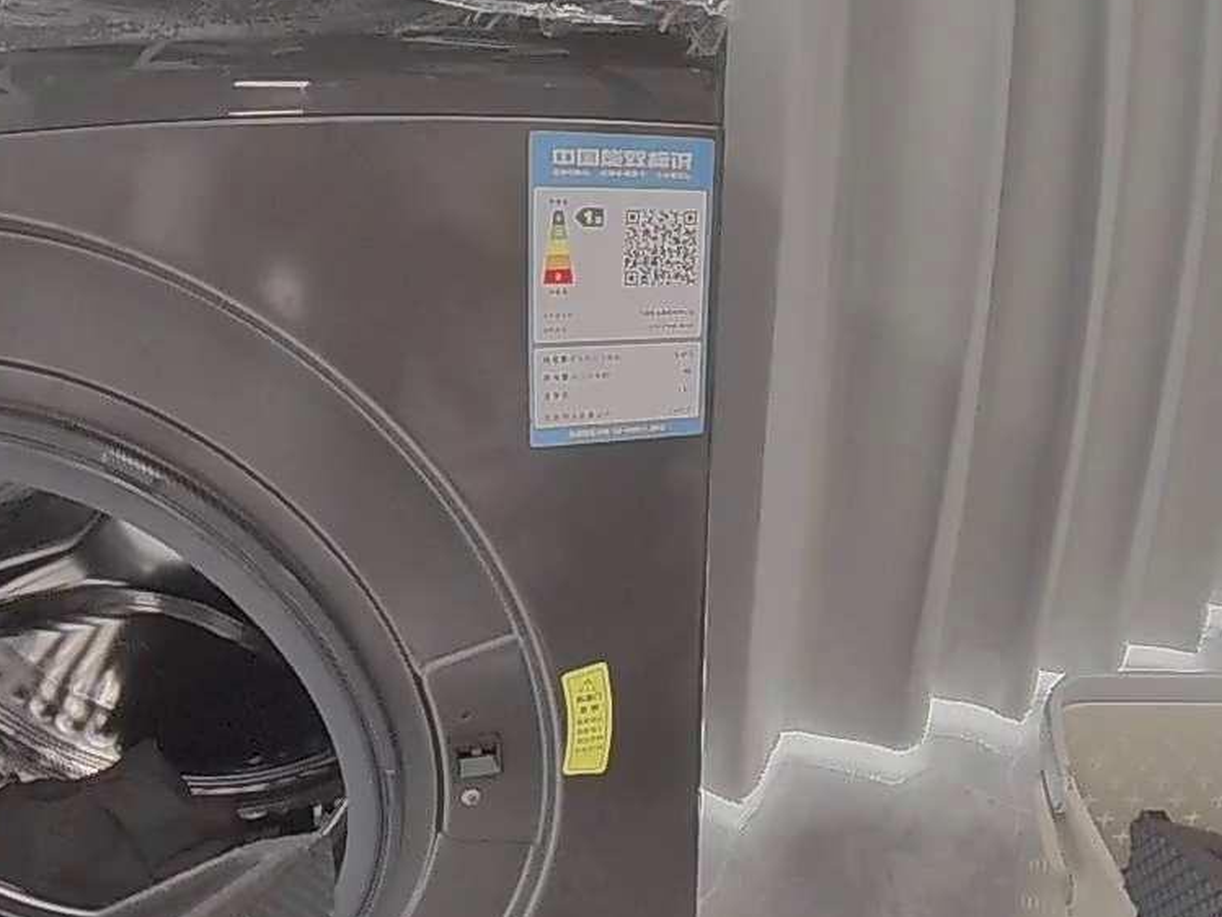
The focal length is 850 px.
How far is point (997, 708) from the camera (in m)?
1.096
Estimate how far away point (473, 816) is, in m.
0.340
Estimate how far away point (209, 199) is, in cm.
24.0
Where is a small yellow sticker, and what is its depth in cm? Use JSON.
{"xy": [588, 692], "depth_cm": 33.6}
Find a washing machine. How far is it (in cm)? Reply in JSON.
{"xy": [66, 291], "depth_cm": 23.3}
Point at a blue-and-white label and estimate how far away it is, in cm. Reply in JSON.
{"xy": [620, 204], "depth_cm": 28.8}
